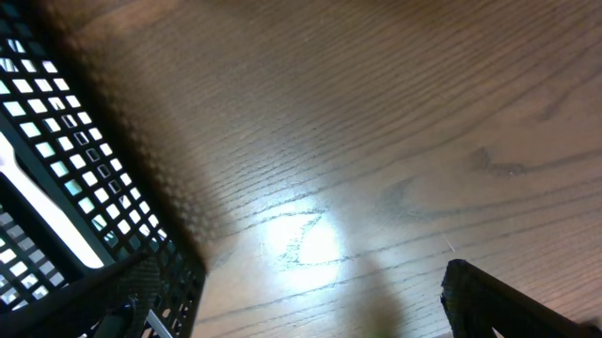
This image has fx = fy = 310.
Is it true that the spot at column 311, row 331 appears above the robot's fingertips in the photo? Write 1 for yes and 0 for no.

0

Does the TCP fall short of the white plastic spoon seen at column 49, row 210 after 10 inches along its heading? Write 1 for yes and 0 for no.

0

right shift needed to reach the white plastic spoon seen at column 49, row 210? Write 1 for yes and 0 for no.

0

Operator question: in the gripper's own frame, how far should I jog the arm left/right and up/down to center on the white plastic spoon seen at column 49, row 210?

left by 7.9 inches / down by 2.4 inches

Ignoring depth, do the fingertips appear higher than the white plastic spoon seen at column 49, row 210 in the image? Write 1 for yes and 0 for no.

0

